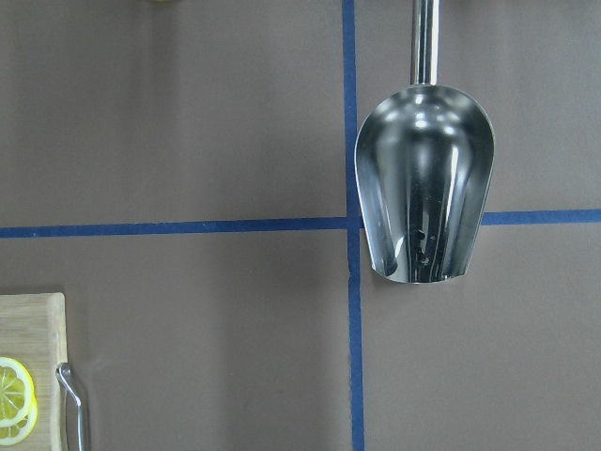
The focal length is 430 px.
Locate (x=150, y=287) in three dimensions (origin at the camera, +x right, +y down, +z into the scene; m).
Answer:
(-0.132, 0.055, 0.380)

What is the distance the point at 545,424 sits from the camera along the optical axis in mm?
332

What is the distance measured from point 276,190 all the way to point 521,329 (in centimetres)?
22.3

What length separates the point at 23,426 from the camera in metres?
0.369

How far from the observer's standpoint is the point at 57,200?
394 millimetres

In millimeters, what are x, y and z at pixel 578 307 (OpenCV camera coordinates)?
(212, 64, 331)

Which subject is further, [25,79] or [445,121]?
[25,79]

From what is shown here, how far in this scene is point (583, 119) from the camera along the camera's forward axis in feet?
1.088

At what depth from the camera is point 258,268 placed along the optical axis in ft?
1.203

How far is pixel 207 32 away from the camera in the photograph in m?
0.377

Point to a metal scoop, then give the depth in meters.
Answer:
[424,183], 0.315 meters

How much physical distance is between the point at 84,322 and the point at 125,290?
4.8 cm

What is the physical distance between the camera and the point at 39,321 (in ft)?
1.235

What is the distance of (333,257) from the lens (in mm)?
358

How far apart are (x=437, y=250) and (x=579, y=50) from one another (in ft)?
0.627

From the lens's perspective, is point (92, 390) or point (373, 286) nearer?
point (373, 286)

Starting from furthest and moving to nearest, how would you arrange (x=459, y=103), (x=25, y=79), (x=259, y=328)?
(x=25, y=79)
(x=259, y=328)
(x=459, y=103)

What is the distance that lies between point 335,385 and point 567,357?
180 millimetres
